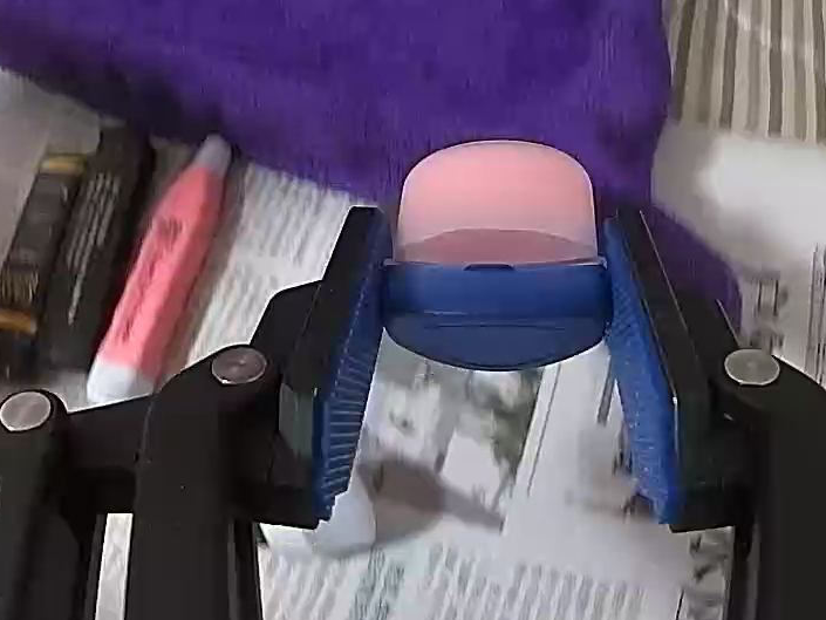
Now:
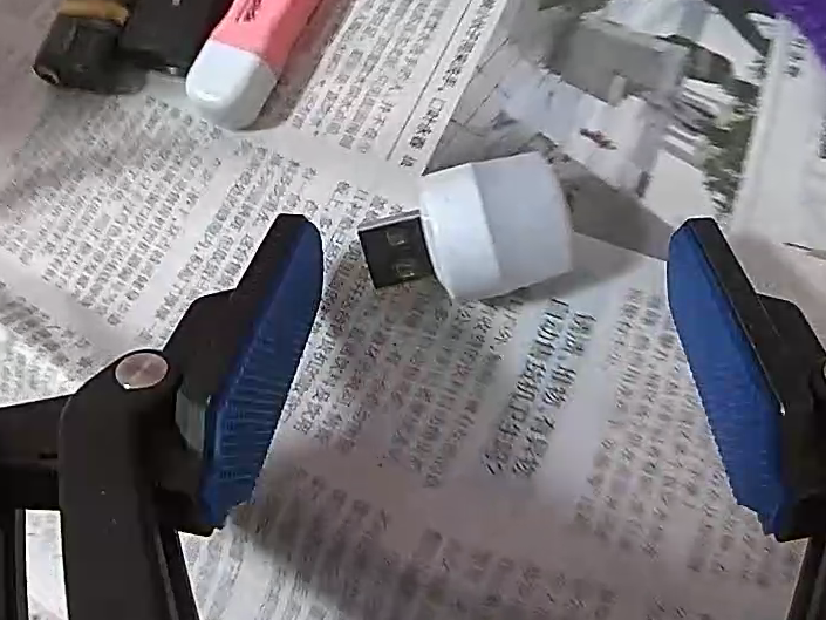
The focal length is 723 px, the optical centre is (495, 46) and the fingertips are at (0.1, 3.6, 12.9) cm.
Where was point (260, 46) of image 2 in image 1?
[136, 361]
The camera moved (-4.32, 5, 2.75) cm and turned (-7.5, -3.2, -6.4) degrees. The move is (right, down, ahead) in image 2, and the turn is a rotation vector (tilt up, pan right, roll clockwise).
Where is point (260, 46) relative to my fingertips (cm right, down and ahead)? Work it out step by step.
Same point in image 1: (136, 361)
Lens distortion: too large to triangulate
Depth by eye: about 14.4 cm
Right of the camera: about -4.9 cm
Down from the camera: about 0.0 cm
Offset = (right, down, depth) - fingertips = (-4.9, 0.0, 14.4) - (0.1, 3.6, 12.9) = (-5.0, -3.6, 1.5) cm
Between the fingers? no
